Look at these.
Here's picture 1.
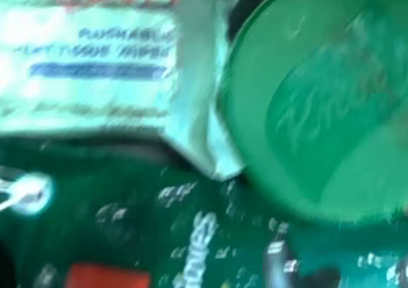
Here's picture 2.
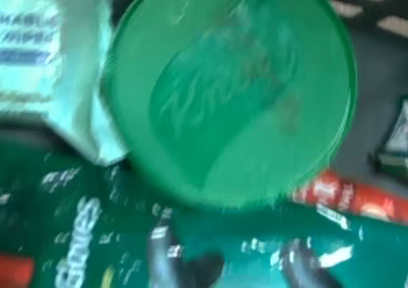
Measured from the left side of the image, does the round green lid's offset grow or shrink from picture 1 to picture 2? shrink
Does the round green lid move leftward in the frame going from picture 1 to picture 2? yes
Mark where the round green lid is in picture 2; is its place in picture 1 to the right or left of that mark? right
